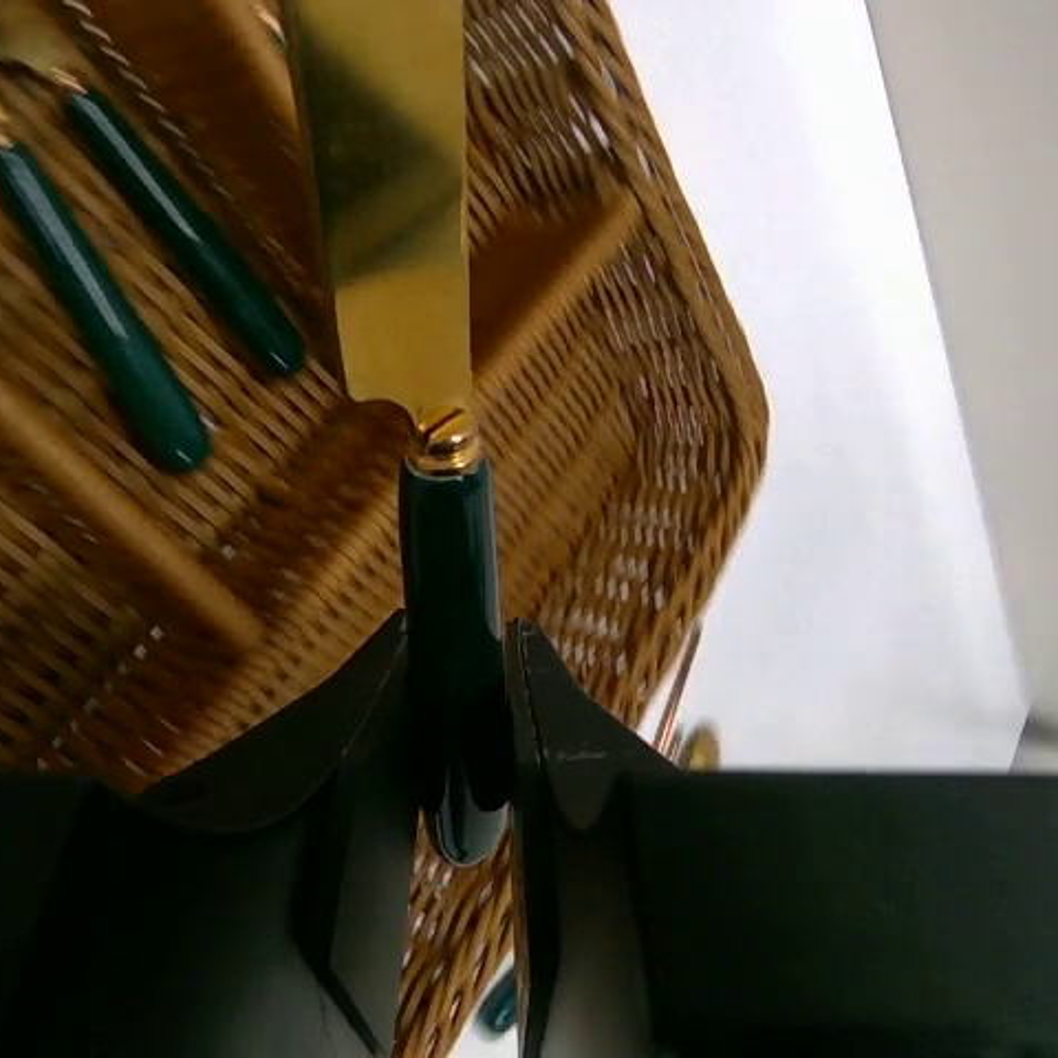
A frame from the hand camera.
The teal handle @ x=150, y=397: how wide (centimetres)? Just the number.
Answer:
1.3
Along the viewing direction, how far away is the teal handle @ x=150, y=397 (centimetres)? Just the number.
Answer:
20.5
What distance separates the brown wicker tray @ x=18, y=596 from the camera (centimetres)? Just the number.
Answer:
19.9
